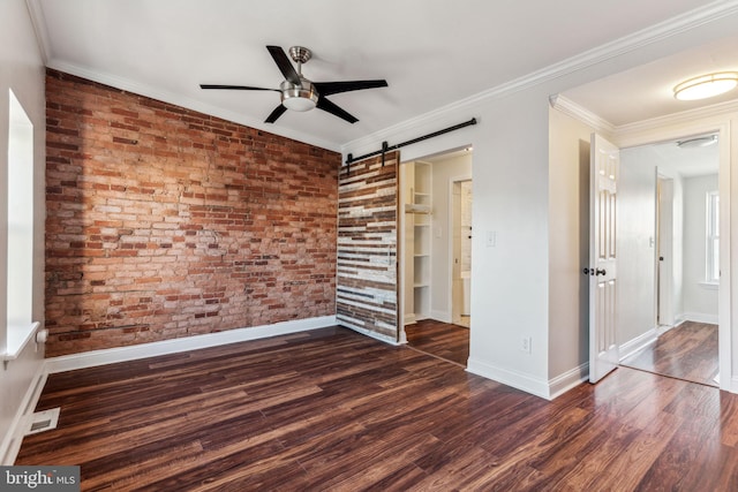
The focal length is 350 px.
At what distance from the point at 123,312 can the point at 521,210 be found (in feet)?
12.9

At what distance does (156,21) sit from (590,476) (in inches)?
159

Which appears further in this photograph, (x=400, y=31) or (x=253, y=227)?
(x=253, y=227)

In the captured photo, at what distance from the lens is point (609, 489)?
1751mm

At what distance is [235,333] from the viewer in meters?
4.25

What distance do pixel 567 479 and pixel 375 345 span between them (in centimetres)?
256

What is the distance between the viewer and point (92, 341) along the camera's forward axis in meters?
3.44

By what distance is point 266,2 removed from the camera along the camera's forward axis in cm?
229

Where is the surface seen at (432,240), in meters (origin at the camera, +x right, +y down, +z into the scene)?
(0.99, -0.09, 5.51)

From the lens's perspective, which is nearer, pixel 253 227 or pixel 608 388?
pixel 608 388

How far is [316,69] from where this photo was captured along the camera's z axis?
3.02 metres

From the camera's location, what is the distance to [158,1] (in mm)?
2408

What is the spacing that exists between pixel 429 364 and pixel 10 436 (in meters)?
3.01

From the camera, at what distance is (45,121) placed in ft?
10.5

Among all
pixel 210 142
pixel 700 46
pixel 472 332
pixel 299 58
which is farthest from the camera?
pixel 210 142

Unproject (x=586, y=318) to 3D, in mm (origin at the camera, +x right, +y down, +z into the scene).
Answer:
(1958, 655, 3197)

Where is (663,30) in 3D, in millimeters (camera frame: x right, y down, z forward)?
(1756, -1285, 2115)

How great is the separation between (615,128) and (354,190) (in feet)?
9.77

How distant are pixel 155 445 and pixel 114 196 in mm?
2539

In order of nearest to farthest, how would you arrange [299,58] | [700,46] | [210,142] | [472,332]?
[700,46], [299,58], [472,332], [210,142]

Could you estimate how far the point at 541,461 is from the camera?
6.45 ft

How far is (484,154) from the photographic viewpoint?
10.5 ft

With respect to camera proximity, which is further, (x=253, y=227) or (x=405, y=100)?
(x=253, y=227)
